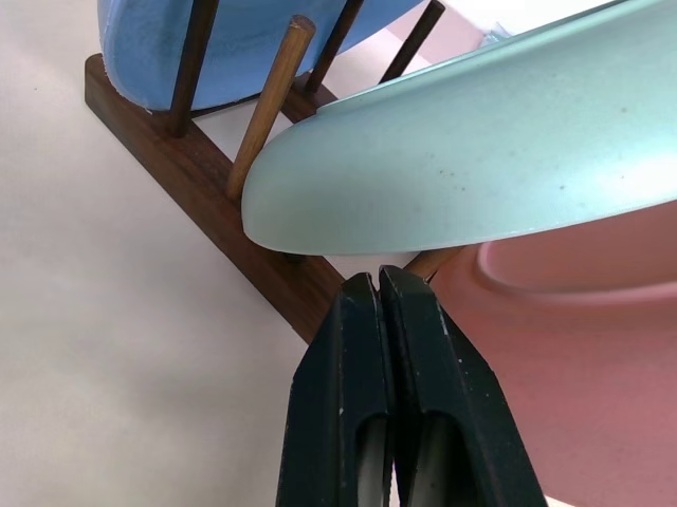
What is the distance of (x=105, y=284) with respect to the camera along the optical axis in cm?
15.6

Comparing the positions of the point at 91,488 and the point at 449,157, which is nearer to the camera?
the point at 449,157

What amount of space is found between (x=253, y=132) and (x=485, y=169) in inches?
3.70

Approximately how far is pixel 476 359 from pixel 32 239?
0.159 metres

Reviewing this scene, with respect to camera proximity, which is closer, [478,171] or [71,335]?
[478,171]

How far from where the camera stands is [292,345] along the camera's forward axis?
180 millimetres

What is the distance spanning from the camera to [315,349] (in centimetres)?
6.9

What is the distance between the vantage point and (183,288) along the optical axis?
0.564 feet

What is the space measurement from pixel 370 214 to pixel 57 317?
12.2 cm

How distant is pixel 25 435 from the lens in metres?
0.122

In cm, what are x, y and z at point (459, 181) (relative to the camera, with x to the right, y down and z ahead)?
(2.3, -1.3, 7.4)

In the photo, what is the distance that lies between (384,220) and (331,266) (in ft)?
0.333

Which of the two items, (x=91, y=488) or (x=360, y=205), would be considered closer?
(x=360, y=205)

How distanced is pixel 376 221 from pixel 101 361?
0.377 feet

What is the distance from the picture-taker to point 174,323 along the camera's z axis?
0.531ft

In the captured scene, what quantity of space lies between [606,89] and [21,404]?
0.168m

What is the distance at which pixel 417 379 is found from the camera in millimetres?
60

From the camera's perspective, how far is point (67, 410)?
0.130m

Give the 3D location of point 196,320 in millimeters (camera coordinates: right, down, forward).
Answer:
(-55, 27, 167)

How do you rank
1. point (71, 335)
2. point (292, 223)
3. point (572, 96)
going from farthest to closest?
point (71, 335)
point (292, 223)
point (572, 96)

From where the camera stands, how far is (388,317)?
0.243ft

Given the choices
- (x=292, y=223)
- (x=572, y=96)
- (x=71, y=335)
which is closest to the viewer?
(x=572, y=96)

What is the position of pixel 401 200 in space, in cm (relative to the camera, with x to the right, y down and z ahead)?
(1.3, -1.0, 7.8)
